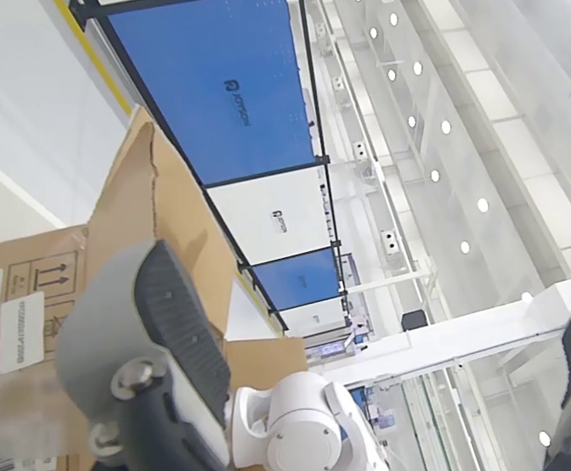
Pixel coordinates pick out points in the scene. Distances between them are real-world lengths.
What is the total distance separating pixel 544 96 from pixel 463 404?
520.7 cm

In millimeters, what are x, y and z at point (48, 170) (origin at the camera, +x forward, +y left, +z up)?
(1759, 891, 248)

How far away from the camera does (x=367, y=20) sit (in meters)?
8.812

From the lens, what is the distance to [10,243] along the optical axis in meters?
0.334

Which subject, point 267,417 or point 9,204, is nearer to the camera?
point 267,417

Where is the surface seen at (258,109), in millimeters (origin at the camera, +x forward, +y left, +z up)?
(2818, 170, 841)

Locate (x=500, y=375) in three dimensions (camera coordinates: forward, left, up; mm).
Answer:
(6391, -3697, -2460)

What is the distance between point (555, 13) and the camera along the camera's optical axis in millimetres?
4770

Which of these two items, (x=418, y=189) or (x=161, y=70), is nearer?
(x=161, y=70)

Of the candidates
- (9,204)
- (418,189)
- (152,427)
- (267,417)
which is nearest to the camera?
(152,427)

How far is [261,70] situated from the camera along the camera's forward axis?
2590 millimetres

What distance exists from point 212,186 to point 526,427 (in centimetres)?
615.5

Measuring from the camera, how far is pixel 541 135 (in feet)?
17.520

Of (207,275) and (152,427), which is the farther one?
(207,275)

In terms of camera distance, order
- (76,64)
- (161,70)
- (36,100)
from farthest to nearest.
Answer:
(161,70) > (76,64) > (36,100)

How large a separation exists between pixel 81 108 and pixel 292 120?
4.240 feet

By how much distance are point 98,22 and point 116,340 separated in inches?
104.69

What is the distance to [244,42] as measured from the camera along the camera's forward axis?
2.445 m

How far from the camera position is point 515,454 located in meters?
5.759

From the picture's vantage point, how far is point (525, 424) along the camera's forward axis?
5.841m

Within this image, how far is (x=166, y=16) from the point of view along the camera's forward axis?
7.603 ft

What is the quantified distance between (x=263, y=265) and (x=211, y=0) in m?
2.640

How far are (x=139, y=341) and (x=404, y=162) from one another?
8.554m
